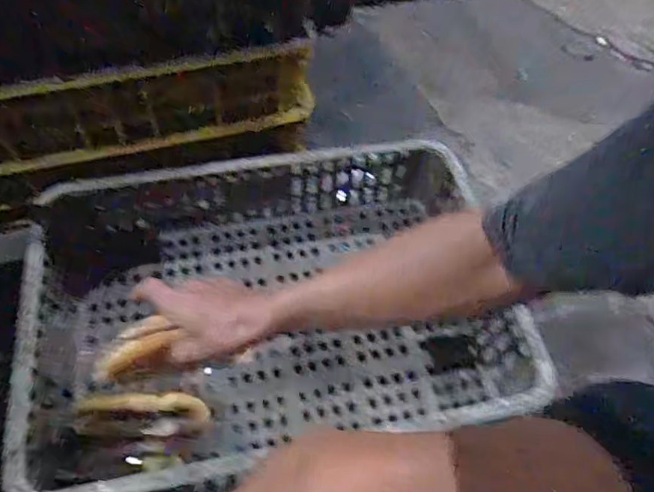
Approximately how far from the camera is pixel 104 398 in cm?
59.6

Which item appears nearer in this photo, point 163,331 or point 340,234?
point 163,331

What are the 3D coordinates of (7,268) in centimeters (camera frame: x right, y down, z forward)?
(-50.2, 3.5, 79.3)

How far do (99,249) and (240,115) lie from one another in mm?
294

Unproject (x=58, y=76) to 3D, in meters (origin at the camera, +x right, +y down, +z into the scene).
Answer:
(-0.343, -0.216, 0.637)

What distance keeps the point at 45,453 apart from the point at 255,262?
1.219ft

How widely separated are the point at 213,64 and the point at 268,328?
0.430 metres

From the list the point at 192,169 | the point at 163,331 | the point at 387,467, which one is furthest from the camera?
the point at 192,169

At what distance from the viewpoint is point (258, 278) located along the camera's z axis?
79.1 centimetres

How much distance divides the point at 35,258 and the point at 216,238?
25.8cm

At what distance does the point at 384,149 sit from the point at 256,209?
9.08 inches

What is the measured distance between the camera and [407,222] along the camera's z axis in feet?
2.783

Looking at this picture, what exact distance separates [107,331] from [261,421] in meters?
0.252

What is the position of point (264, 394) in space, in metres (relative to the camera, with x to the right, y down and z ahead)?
(-0.084, 0.199, 0.687)

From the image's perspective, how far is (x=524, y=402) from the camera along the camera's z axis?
0.579 m

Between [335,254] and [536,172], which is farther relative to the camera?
[536,172]

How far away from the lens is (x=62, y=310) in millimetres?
653

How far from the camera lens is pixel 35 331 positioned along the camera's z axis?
23.28 inches

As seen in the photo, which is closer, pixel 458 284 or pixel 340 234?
pixel 458 284

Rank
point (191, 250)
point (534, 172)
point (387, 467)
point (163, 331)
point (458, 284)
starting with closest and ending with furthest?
point (387, 467) → point (458, 284) → point (163, 331) → point (191, 250) → point (534, 172)

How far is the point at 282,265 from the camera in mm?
790

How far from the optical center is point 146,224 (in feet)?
2.575

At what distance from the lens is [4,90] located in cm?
63.2
